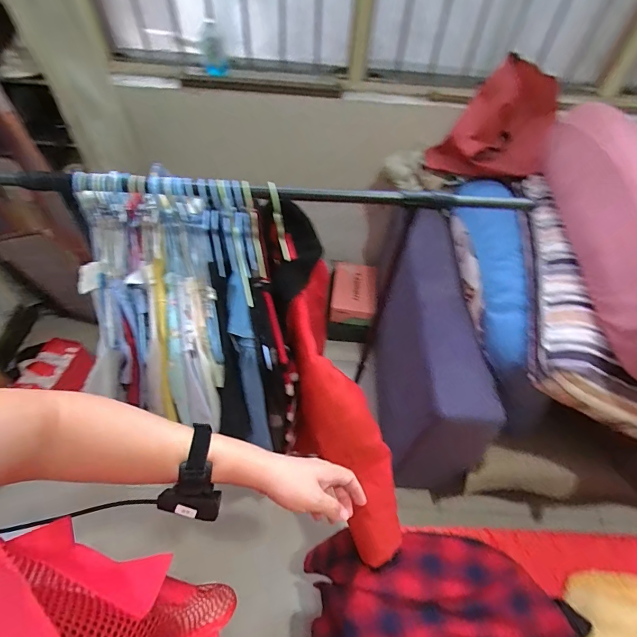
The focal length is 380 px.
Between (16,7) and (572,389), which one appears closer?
(572,389)

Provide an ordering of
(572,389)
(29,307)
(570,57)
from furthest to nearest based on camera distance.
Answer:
1. (29,307)
2. (570,57)
3. (572,389)

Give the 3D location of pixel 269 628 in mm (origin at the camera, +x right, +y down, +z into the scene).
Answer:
(-155, 973, 1197)

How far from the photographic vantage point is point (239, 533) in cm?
131.2

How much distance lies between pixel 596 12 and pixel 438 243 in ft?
2.855

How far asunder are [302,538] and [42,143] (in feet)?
4.965

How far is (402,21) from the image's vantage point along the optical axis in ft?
4.213

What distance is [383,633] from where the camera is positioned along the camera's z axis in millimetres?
797

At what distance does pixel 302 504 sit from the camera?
449 mm

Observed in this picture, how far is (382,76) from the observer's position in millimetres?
1385

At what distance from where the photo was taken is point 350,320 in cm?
178.8

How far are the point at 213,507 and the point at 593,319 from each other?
786 millimetres

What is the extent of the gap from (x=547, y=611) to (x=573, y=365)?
1.762 feet

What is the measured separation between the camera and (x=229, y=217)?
2.314 feet

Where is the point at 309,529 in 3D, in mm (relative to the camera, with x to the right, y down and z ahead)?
(-31, 739, 1334)

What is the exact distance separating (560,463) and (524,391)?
0.846 ft

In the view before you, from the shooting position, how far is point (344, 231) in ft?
6.177

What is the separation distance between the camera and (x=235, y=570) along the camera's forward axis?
1.269 m

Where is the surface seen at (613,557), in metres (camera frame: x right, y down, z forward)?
(0.727, 0.589, 0.941)

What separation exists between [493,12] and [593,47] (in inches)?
14.49

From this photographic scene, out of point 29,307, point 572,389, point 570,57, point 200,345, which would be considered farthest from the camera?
point 29,307

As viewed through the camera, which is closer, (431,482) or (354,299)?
(431,482)
